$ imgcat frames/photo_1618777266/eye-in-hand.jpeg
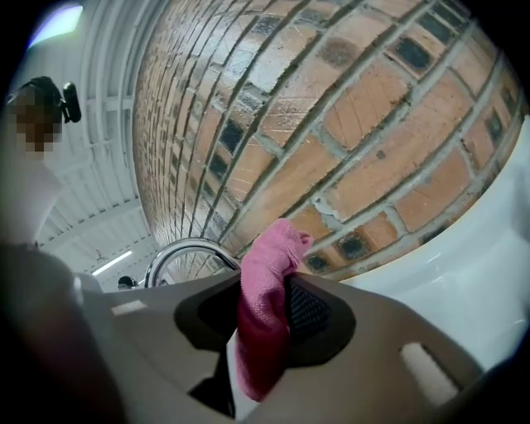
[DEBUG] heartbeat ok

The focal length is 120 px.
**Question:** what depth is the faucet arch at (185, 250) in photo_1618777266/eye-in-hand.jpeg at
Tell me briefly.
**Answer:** I'd say 152 mm.

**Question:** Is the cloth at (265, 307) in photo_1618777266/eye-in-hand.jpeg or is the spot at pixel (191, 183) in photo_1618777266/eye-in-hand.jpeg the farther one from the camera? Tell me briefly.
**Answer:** My answer is the spot at pixel (191, 183) in photo_1618777266/eye-in-hand.jpeg.

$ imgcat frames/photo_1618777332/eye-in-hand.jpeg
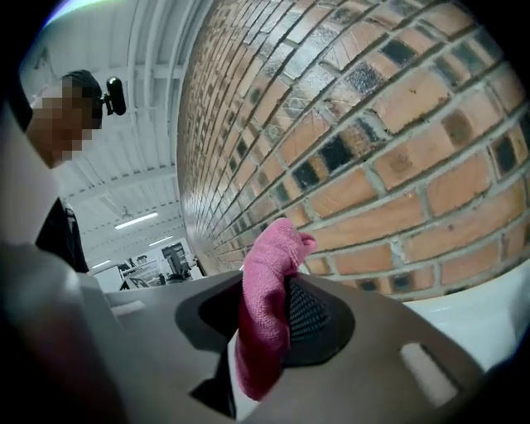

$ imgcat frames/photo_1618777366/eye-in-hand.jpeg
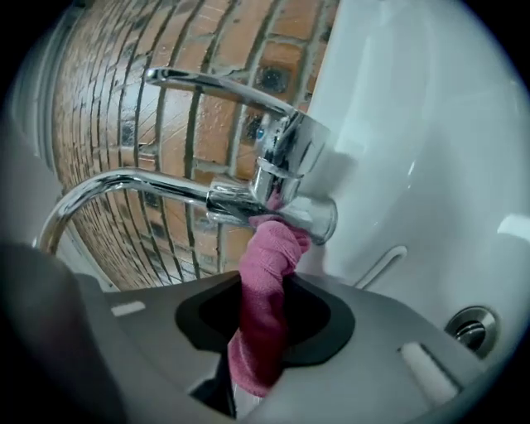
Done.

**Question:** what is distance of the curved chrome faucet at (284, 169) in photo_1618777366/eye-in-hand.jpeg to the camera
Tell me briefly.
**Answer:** It's roughly 71 mm from the lens.

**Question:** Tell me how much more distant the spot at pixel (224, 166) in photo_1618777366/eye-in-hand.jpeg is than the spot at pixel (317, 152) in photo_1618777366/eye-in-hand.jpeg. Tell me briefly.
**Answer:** 86 mm behind.

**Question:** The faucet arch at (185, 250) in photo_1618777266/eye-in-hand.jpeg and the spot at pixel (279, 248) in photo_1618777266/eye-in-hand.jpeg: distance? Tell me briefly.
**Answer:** Close to 139 mm.

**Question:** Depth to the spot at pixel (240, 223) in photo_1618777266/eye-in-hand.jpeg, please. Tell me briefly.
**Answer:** Looks like 246 mm.

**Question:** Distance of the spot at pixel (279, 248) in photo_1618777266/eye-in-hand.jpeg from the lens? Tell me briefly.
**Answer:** Approximately 89 mm.

